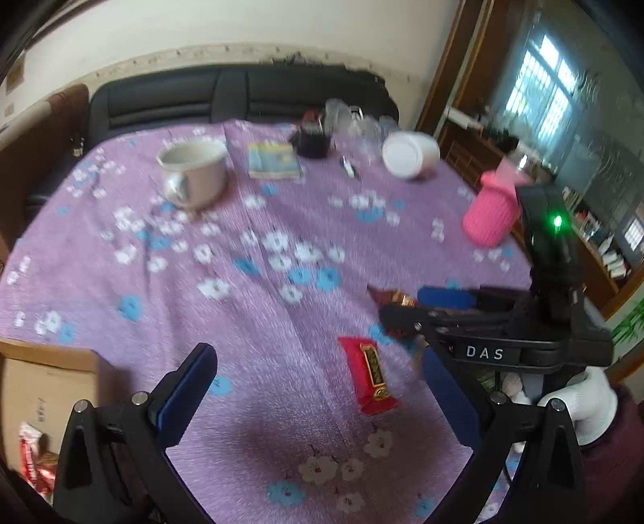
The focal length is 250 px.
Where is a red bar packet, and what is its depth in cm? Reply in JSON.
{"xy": [370, 373], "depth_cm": 16.9}
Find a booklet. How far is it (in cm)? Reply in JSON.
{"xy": [274, 161], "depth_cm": 35.5}
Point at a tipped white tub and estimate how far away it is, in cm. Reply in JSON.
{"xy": [411, 155], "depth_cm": 37.6}
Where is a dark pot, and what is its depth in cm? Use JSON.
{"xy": [312, 141], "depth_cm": 37.4}
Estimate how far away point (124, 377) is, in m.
0.14
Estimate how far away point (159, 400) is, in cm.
6.2
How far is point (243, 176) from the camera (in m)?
0.31
